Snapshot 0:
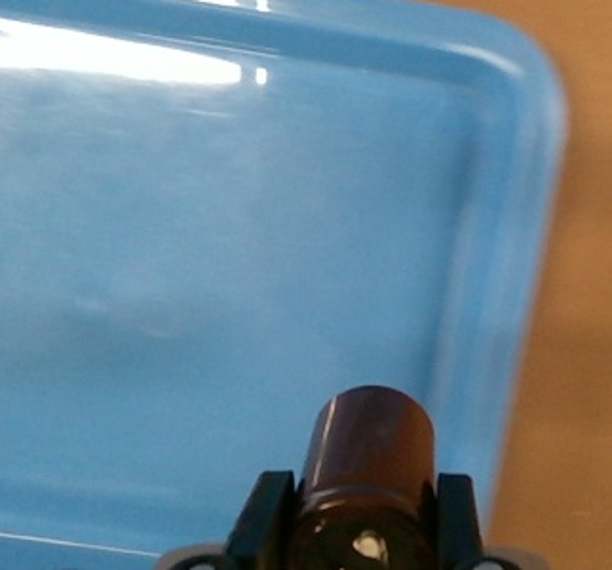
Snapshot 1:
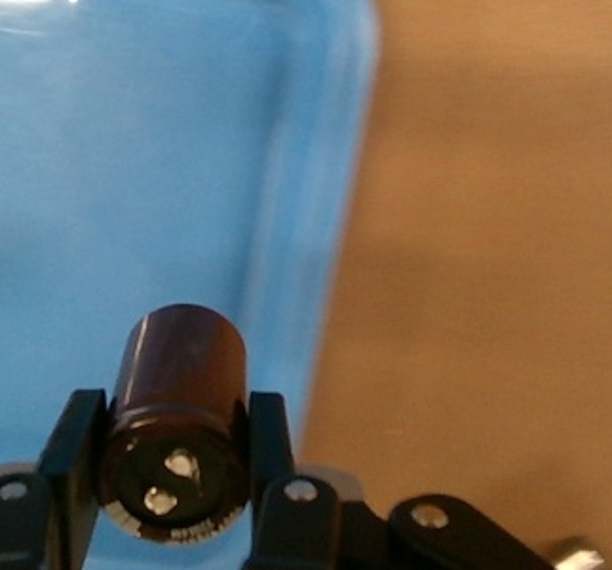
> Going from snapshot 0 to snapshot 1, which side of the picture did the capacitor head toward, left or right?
left
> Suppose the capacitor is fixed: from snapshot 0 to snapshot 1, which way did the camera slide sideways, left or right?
right
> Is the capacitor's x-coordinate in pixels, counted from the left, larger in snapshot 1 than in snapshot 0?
no
